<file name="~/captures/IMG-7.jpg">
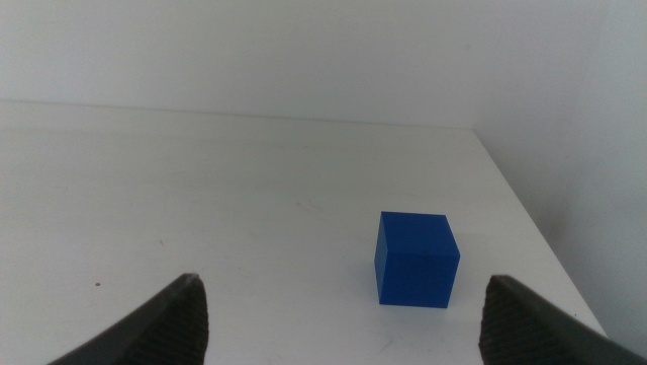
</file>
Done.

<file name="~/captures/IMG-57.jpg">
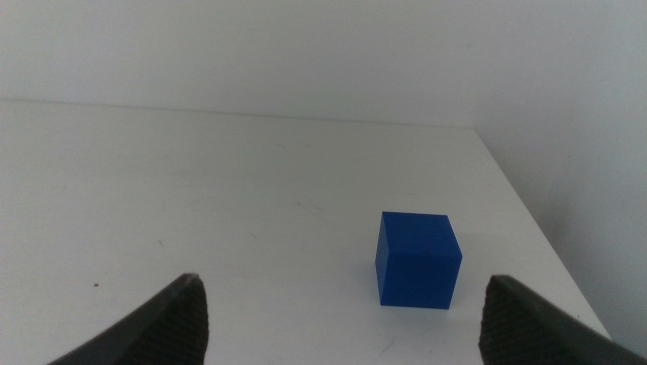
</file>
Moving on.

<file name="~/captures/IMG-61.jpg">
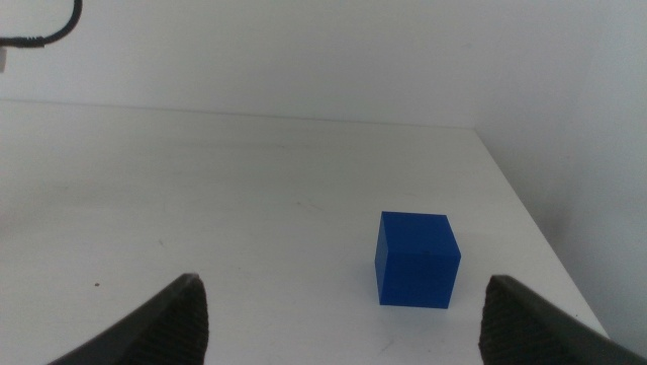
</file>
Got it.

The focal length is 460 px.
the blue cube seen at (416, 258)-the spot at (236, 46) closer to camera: The blue cube seen at (416, 258)
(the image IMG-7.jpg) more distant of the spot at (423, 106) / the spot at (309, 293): The spot at (423, 106)
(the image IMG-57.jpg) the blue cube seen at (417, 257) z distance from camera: 31.5 centimetres
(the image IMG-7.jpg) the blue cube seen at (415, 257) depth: 31.7 centimetres
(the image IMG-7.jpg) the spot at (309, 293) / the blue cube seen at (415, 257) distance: 8.8 centimetres
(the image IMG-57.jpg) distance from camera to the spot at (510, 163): 68.6 centimetres
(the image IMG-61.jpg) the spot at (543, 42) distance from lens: 60.1 centimetres
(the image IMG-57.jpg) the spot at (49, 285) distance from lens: 33.5 centimetres
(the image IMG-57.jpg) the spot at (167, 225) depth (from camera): 40.9 centimetres
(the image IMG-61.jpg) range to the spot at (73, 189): 44.7 centimetres
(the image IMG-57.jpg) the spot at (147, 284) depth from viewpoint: 34.5 centimetres
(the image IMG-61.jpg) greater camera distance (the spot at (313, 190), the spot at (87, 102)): The spot at (87, 102)
